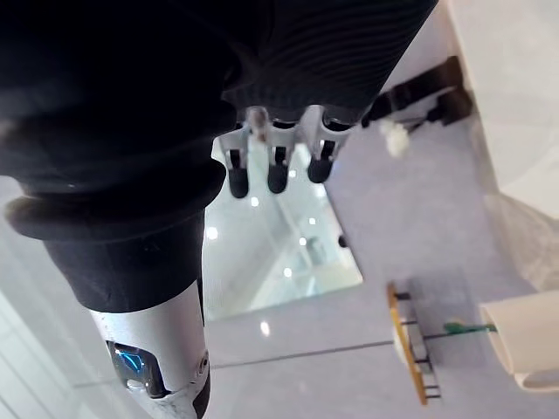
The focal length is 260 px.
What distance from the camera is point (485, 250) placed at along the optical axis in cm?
55.3

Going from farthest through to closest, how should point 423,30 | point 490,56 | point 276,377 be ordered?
point 276,377
point 423,30
point 490,56

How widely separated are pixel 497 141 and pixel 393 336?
0.539 meters

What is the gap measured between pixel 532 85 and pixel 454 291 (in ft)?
1.462

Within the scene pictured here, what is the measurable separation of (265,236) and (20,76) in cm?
69.6

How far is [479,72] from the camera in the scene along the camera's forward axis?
365mm

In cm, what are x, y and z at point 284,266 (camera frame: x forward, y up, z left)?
(73.8, -13.3, -3.2)

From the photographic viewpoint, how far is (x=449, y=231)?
1.857ft

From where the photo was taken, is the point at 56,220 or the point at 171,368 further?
the point at 171,368

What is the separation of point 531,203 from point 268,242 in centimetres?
53.3

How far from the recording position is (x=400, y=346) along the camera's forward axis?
25.89 inches

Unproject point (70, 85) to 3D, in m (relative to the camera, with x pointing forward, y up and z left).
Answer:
(0.036, 0.019, 0.028)

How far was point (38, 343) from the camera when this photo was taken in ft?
3.977

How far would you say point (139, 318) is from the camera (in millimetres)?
69

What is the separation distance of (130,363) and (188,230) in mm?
44

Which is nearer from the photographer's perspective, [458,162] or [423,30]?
[423,30]

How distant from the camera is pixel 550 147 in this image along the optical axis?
0.360m

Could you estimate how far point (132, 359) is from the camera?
73 millimetres

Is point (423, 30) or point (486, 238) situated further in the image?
point (486, 238)

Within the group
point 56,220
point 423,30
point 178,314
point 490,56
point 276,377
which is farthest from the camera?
point 276,377

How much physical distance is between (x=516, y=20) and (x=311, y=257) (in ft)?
1.840

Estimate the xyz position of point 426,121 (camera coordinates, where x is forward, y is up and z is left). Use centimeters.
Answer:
(48.9, 18.4, -28.8)

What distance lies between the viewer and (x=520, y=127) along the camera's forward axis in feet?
1.209
